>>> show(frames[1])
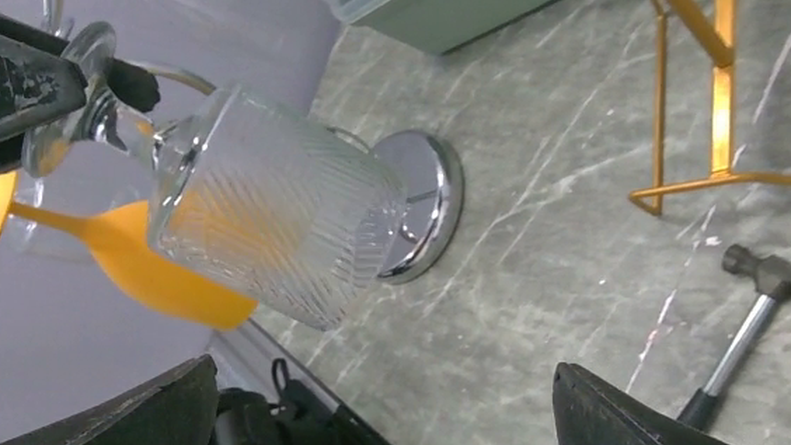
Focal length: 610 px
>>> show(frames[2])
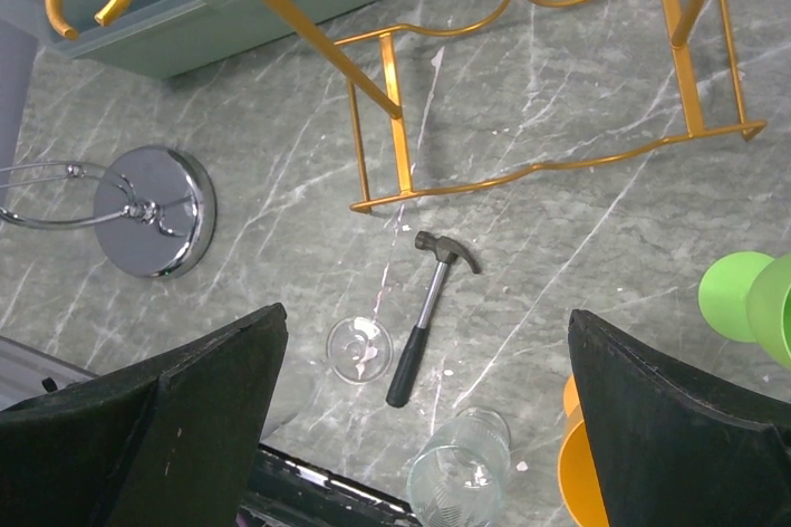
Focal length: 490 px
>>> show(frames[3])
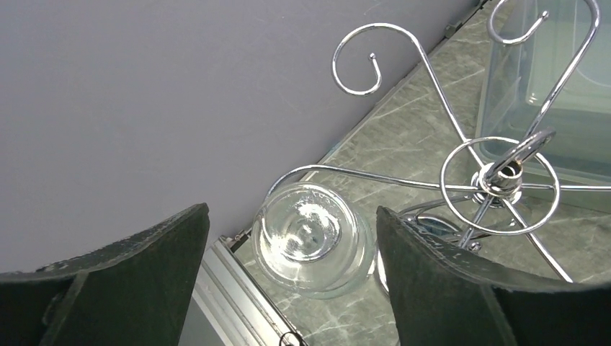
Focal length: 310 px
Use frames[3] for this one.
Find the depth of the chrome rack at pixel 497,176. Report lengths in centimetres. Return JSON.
{"result_cm": 15.1}
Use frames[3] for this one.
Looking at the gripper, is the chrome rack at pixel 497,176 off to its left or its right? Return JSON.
{"result": "right"}
